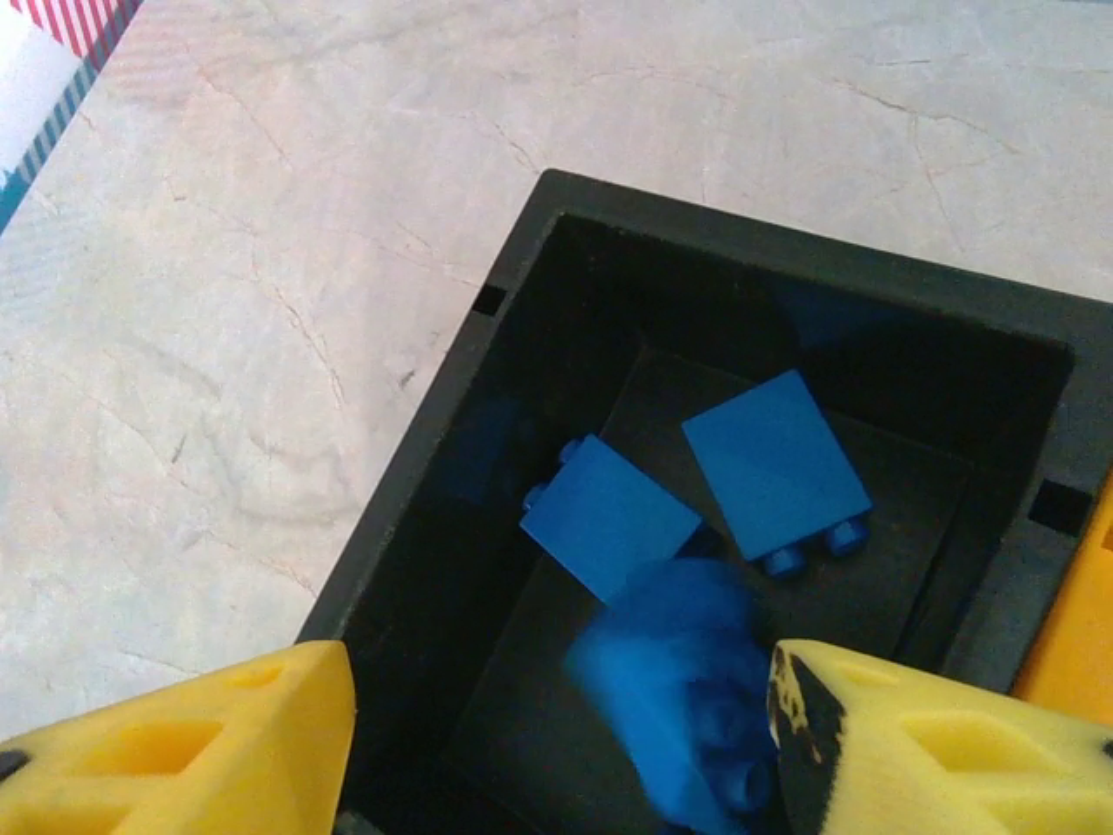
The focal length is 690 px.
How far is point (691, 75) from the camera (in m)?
0.246
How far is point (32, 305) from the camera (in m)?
0.363
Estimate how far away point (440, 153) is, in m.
0.281
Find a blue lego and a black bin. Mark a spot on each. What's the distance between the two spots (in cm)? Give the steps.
Blue lego: at (786, 486), depth ≈ 16.1 cm
Black bin: at (632, 308), depth ≈ 19.2 cm
Gap in the image plane ≈ 5.7 cm
Depth gap = 19.2 - 16.1 = 3.1 cm
Straight-line distance = sqrt(gap in the image plane^2 + depth gap^2) = sqrt(5.7^2 + 3.1^2) = 6.5 cm
